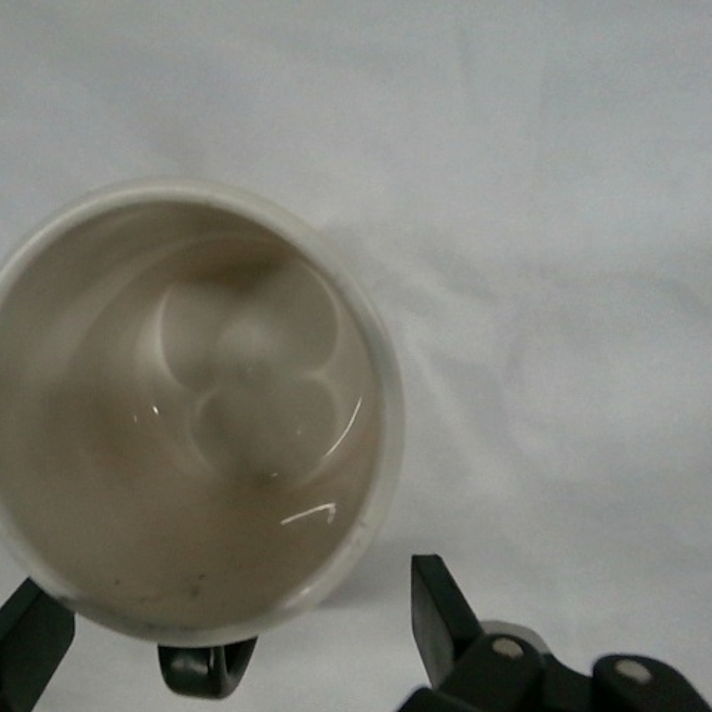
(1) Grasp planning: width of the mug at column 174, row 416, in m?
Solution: Roughly 0.114 m.
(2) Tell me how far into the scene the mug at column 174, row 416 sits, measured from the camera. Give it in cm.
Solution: I'd estimate 18.0 cm.
